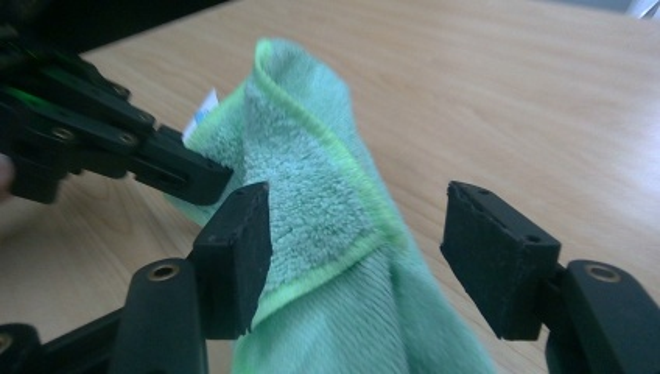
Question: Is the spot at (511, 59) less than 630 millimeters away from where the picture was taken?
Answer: Yes.

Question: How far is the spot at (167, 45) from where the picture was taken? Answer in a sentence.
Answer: From the viewpoint of this photo, the spot at (167, 45) is 388 millimeters away.

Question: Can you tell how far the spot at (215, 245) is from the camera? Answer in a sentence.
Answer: The depth of the spot at (215, 245) is 65 millimeters.

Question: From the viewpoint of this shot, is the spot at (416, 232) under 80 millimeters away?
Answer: No.

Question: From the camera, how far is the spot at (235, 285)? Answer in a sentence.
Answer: The distance between the lens and the spot at (235, 285) is 66 millimeters.

